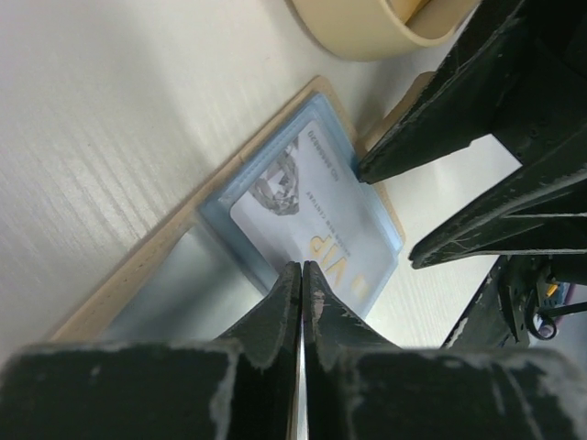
Q: Can you see whether the surface at (158, 230) or the surface at (371, 296) is farther from the camera?
A: Farther: the surface at (371, 296)
Q: Depth to the surface at (438, 122), please.
A: Maybe 0.166 meters.
Q: Next: the surface at (171, 52) or the surface at (160, 372), which is closer to the camera?
A: The nearer one is the surface at (160, 372).
Q: Straight-line distance, the surface at (438, 122) to the surface at (160, 372)?
A: I get 0.162 meters.
Q: Let me know whether the surface at (566, 31) is farther from the camera than 0.066 meters. Write 1 for yes and 0 for no.
A: 1
